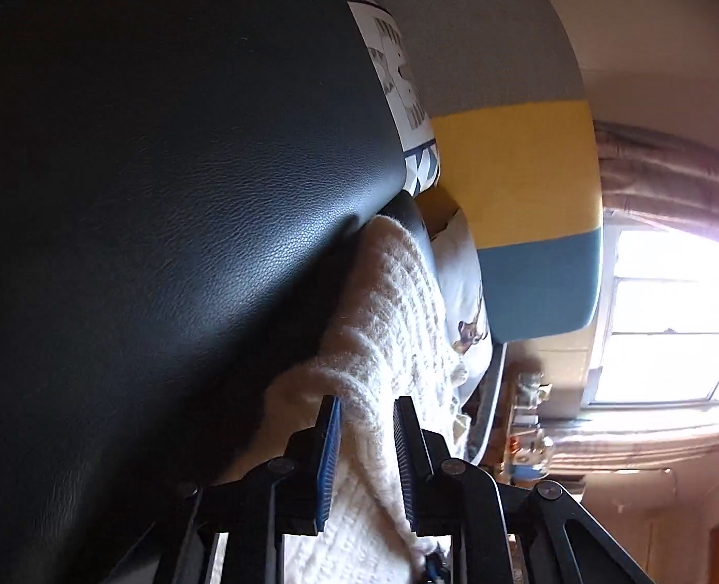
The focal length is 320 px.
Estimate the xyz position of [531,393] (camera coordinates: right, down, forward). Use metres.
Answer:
(0.798, 0.457, 1.262)

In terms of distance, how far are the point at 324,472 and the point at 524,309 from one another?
3.322 feet

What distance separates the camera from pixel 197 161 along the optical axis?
0.341ft

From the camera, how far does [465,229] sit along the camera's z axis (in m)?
0.787

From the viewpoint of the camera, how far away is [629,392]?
1.272 m

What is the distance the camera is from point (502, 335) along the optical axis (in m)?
1.004

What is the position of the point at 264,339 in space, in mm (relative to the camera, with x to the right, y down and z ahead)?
(-43, 21, 137)

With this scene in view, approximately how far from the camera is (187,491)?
0.211 ft

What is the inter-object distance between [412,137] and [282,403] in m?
0.542

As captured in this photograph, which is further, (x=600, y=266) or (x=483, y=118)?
(x=600, y=266)

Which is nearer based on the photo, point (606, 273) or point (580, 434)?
point (606, 273)

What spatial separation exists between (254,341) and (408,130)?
1.710ft

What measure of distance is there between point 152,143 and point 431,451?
0.139 m

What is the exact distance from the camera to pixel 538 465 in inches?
52.28

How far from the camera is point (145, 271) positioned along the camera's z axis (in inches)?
3.41

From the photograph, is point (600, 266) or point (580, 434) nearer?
point (600, 266)

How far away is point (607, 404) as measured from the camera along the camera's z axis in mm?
1366
